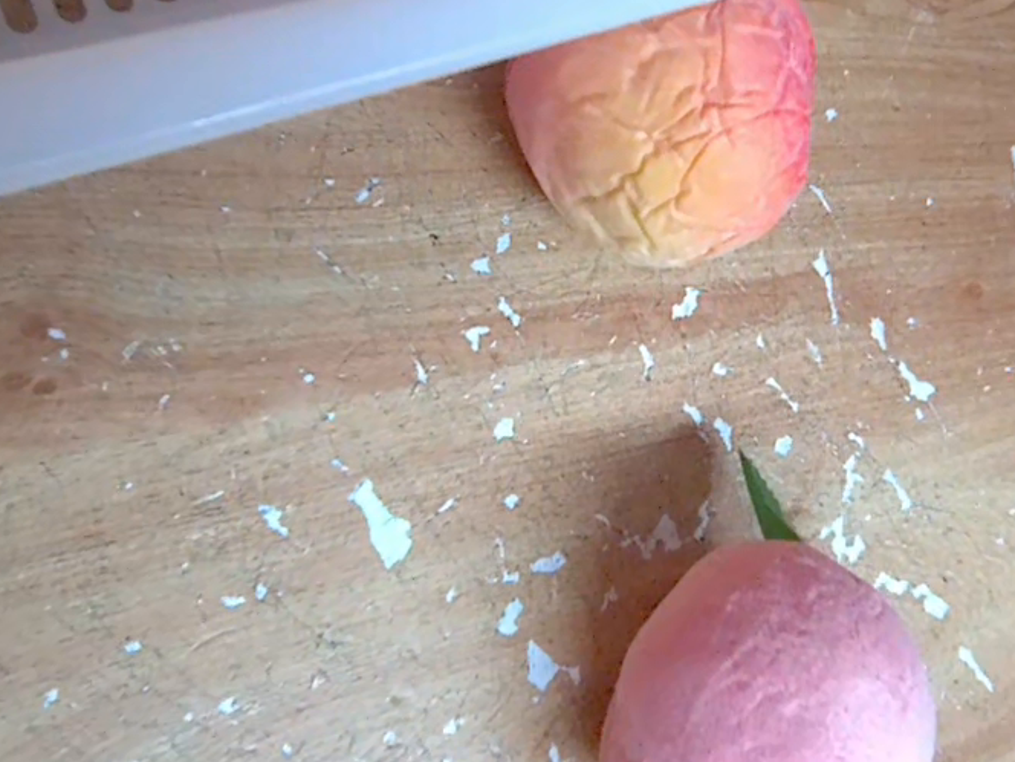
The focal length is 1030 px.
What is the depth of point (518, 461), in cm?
26.1
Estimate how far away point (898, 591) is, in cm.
31.9
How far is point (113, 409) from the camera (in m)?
0.216
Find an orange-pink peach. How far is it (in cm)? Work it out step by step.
Position in the image: (659, 115)
Edge pixels: (537, 178), (811, 102)
Apparent span = √((811 - 537)² + (178 - 102)²) = 284 px
Actual span ≈ 6.4 cm
Distance = focal length · actual span / apparent span = 1030 · 6.4 / 284 = 23.2 cm
